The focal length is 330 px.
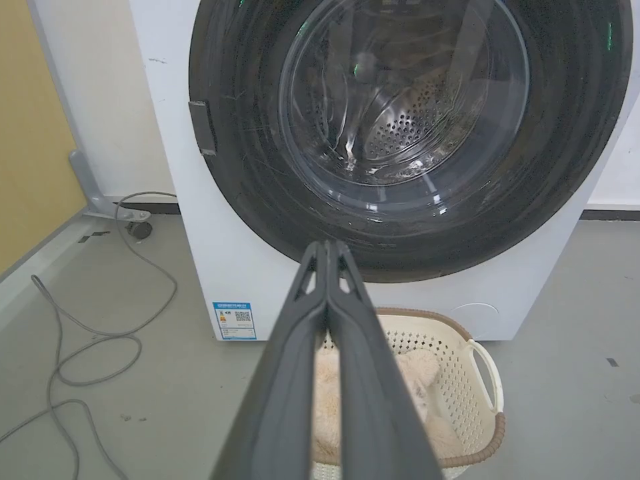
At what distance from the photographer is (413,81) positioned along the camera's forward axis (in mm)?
432

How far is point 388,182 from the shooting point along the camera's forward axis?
1.686ft

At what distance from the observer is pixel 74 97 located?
94.5 cm

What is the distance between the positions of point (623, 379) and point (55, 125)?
5.023 feet

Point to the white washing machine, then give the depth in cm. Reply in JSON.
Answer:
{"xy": [224, 267], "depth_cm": 56.9}

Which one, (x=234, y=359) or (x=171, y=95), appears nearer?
(x=171, y=95)

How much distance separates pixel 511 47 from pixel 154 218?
113.9 centimetres

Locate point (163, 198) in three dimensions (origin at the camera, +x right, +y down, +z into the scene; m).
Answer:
(-0.533, -0.141, 1.125)

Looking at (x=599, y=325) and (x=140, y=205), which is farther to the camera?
(x=140, y=205)

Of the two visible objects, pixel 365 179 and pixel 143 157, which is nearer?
pixel 365 179

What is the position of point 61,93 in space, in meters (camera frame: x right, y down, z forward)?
(-0.741, -0.420, 0.926)

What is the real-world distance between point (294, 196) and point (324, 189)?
5.2 cm

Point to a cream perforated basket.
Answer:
(485,373)

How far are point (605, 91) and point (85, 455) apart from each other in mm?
920

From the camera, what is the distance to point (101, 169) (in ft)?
3.535

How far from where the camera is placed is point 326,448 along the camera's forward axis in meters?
0.449

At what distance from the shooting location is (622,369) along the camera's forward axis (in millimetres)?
644

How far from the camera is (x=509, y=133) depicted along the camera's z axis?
427 millimetres

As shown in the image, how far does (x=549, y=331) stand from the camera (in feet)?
2.399
